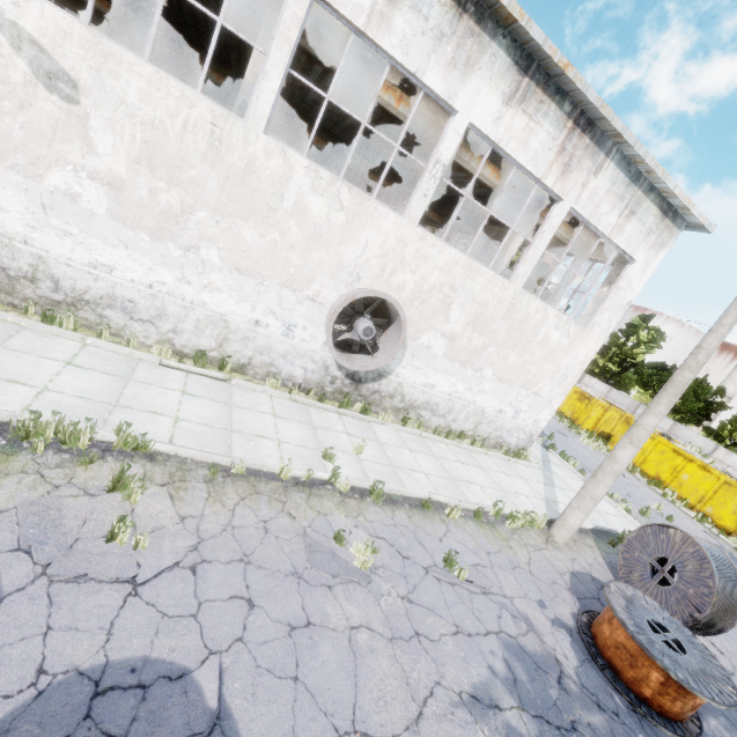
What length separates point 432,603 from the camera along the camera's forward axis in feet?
18.9

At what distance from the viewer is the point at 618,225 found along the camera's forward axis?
37.8 ft

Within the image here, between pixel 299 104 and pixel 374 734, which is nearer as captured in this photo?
pixel 374 734

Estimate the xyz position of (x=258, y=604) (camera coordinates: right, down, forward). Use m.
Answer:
(-1.33, 2.86, 4.48)

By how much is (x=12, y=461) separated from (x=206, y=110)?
6.87m

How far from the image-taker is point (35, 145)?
265 inches

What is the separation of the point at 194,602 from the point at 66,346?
595 centimetres

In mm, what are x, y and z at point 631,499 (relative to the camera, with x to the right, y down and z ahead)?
(11995, 5975, 16875)

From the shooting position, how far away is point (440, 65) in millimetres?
8182

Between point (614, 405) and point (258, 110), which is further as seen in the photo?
point (614, 405)

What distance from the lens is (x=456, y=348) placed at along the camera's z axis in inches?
457

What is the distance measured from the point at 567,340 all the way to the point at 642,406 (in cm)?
2422

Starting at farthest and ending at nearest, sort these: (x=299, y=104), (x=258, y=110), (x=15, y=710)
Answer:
(x=299, y=104)
(x=258, y=110)
(x=15, y=710)

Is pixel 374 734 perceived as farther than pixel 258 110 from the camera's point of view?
No

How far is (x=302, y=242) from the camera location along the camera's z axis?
29.1 ft

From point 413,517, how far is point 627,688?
13.9 ft

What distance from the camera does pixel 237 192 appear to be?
316 inches

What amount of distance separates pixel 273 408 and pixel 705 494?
24574 mm

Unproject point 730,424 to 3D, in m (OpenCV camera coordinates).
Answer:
(33.69, 5.18, 34.37)

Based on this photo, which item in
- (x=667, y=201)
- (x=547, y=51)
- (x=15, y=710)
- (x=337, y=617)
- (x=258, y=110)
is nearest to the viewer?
(x=15, y=710)

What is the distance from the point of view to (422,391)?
11.9 m

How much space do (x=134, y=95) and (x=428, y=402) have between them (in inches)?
405

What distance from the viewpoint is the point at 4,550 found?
12.3ft
